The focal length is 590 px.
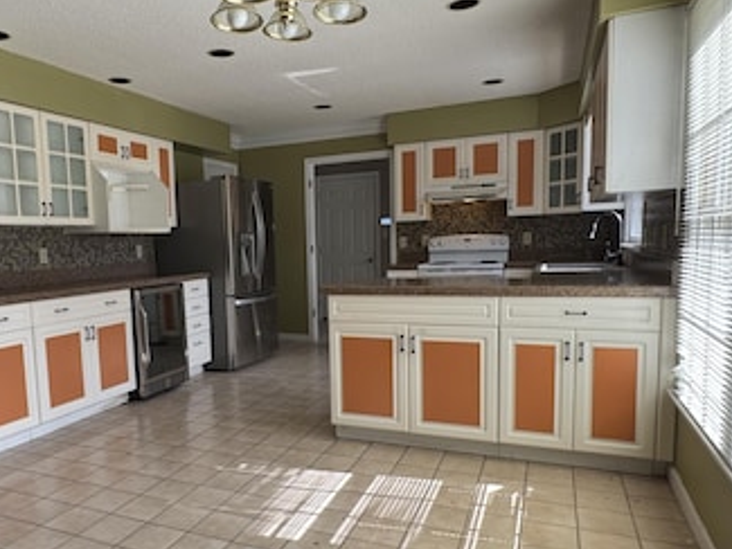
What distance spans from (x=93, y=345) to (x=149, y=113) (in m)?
2.12

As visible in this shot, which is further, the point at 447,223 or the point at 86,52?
the point at 447,223

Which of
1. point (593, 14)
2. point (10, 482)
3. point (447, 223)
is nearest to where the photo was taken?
point (10, 482)

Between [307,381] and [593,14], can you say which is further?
[307,381]

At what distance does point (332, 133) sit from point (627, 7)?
13.1 ft

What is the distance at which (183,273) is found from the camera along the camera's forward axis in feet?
17.6

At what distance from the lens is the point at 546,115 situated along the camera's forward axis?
18.4 ft

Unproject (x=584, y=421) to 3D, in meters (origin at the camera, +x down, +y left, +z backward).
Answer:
(0.73, -1.03, -3.07)

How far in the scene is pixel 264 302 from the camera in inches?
229

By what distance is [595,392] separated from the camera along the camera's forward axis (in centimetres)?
304

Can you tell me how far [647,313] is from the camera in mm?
2944

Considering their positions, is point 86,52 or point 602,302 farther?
point 86,52

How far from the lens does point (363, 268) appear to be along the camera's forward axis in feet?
22.0

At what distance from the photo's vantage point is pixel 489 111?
574 centimetres

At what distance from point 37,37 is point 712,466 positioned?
390cm

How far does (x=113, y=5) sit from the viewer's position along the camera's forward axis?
2.95 meters

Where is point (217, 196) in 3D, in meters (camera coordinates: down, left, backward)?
(-0.70, 1.38, -5.22)

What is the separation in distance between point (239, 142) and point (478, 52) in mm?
3311

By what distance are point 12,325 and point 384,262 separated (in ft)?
13.4

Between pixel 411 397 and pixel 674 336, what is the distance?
1.26 m

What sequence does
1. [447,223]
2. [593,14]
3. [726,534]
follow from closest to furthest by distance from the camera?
[726,534] < [593,14] < [447,223]

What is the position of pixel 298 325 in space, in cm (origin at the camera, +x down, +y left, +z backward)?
(60, 84, -683)

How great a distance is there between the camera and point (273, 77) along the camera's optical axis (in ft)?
14.5
